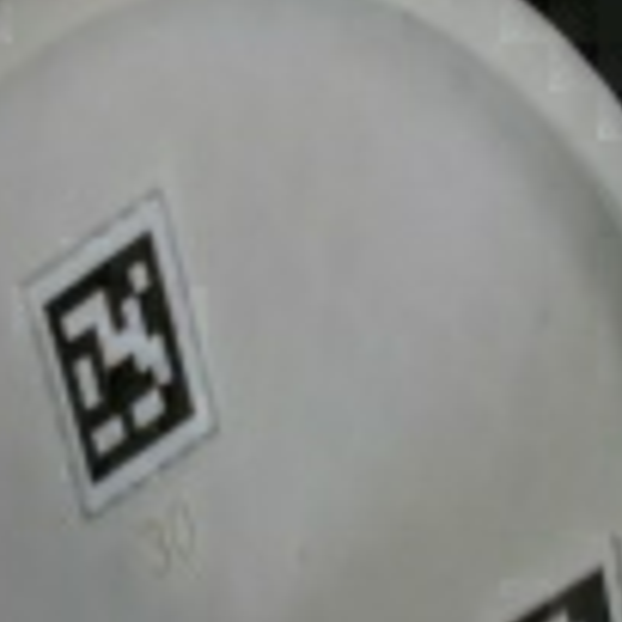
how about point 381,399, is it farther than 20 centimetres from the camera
no
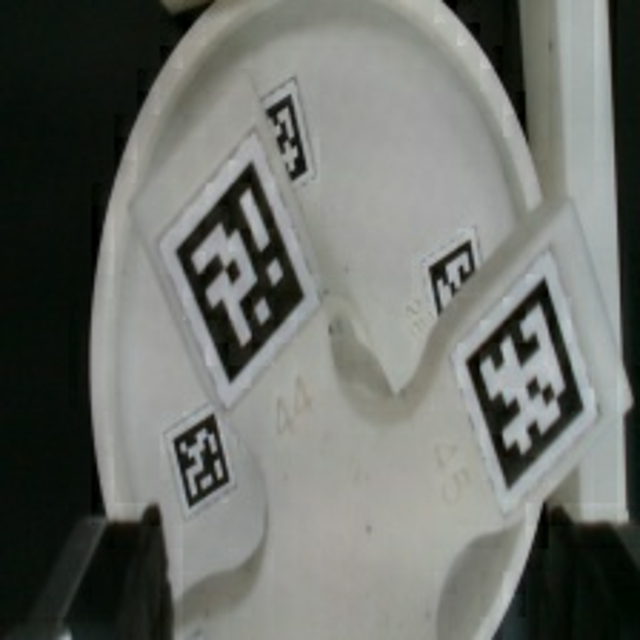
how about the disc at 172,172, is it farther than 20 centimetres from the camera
no
